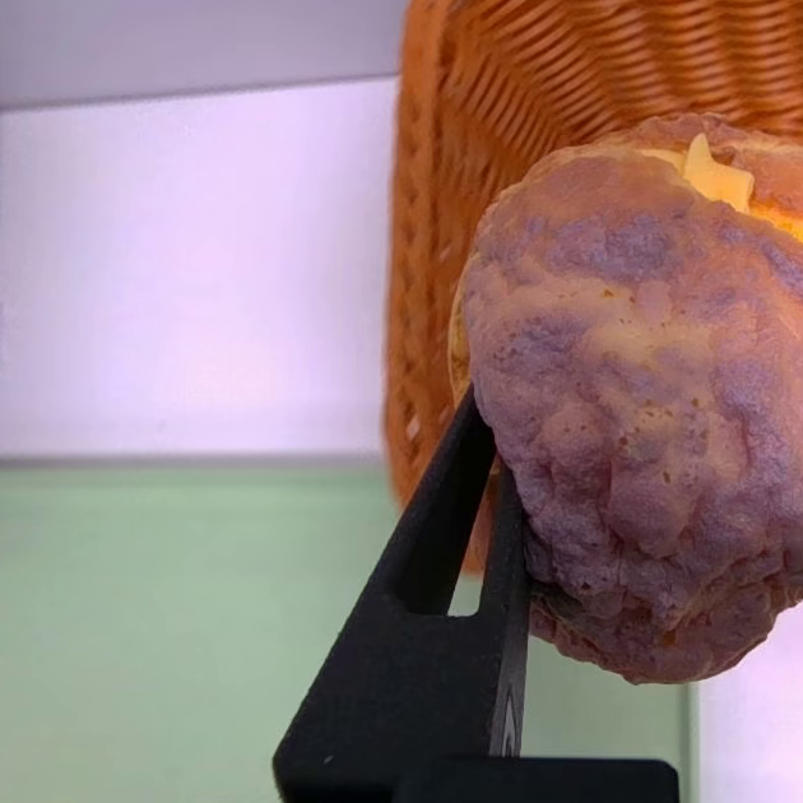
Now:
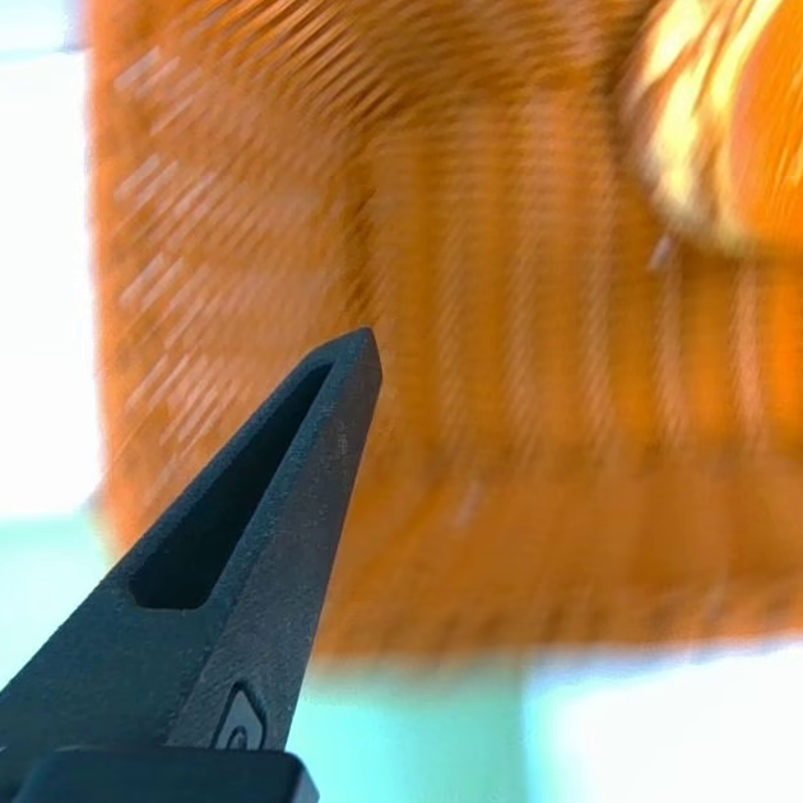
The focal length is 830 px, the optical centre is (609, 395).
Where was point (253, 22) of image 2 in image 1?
[518, 56]
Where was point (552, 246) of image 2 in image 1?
hidden
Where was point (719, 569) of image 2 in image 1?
out of view
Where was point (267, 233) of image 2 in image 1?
hidden
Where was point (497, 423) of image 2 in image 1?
hidden
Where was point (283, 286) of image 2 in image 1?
hidden
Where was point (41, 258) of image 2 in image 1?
[285, 248]
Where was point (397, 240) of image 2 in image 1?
hidden
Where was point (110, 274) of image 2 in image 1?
[407, 244]
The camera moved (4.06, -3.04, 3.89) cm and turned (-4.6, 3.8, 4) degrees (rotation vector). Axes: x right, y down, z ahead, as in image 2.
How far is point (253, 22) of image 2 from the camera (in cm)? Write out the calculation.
In image 1: (518, 56)
Lens distortion: small
Without the rotation = (518, 56) rotated by (4.6, -3.8, -4) degrees = (430, -19)
Parallax in x = 430 - 253 = 177 px
Pixels from centre = 430 - 609 = -179 px
Depth = (focal length * move right - pixels from centre * move ahead) / parallax = (830 * 4.06 - (-179) * 3.89) / 177 = (3369.8 - (-696.31)) / 177 = 4066.11 / 177 = 23.0 cm
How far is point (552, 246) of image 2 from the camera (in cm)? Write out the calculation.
In image 1: hidden, so can't triangulate
Depth ~ 27.1 cm
